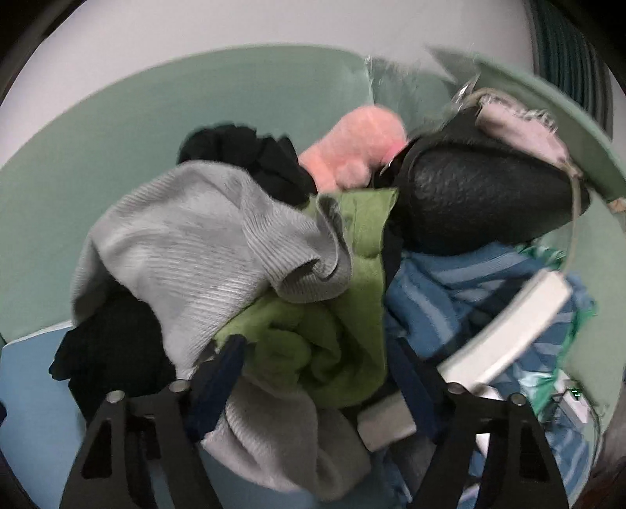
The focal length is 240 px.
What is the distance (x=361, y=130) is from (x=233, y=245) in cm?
21.3

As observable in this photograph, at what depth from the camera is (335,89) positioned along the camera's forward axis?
0.341 meters

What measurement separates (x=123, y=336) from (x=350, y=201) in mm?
288

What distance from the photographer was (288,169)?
8.27 inches

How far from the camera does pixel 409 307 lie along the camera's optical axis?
202 millimetres

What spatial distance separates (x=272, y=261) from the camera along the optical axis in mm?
139

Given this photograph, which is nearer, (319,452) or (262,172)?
(319,452)

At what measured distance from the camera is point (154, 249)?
0.148 m

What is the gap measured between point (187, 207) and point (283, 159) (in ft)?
0.334

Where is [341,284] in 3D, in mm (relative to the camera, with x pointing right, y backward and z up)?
(18, -148, -9)

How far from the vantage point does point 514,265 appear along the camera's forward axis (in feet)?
0.528

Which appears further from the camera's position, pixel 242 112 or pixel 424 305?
pixel 242 112

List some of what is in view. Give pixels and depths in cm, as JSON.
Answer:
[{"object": "grey sweater", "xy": [187, 243], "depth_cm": 14.7}, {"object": "green garment", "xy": [313, 345], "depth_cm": 16.1}]

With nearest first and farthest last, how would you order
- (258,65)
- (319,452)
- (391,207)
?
(319,452) < (391,207) < (258,65)

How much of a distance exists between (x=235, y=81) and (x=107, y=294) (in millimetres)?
369

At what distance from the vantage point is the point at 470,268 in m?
0.185

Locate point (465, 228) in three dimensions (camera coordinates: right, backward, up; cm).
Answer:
(13.3, -17.6, 3.6)

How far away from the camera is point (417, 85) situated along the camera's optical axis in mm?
392
